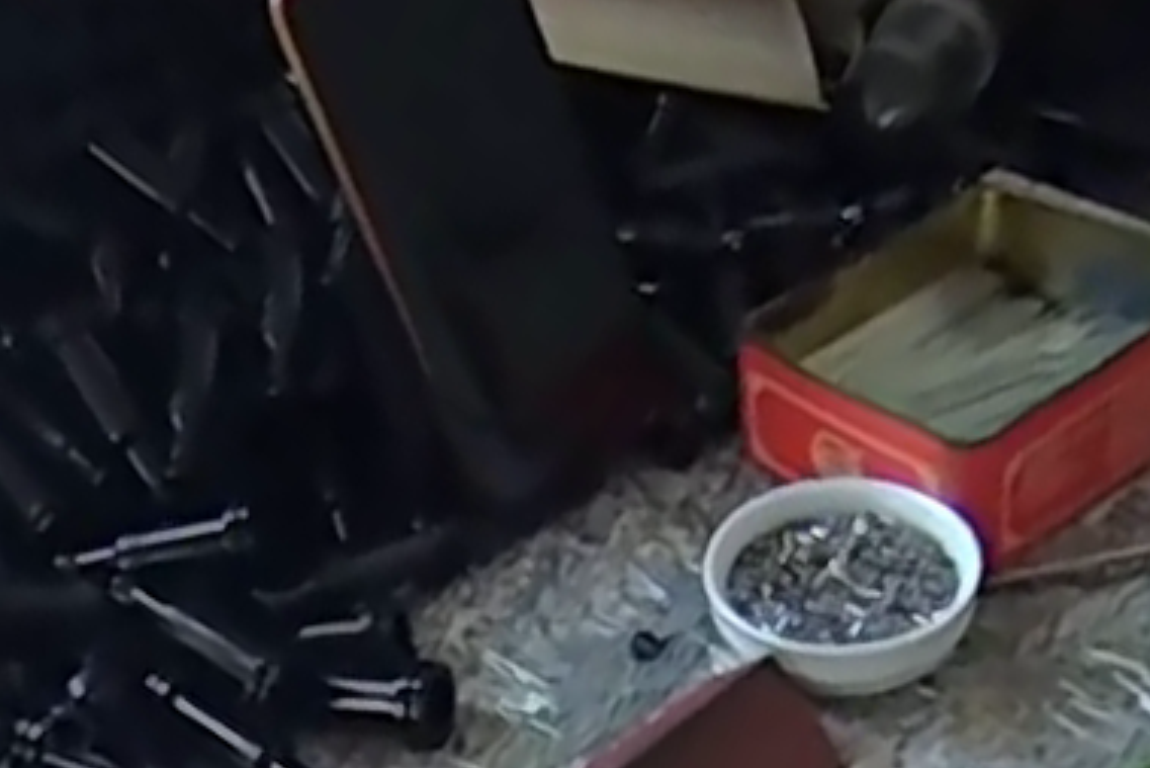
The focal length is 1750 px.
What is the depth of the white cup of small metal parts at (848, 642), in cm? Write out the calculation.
Opposite edges: (701, 576), (984, 576)
Physical size ≈ 7.8 cm
Apparent size = 984 - 701 = 283 px
Depth = focal length × physical size / apparent size = 1750 × 7.8 / 283 = 48.2 cm
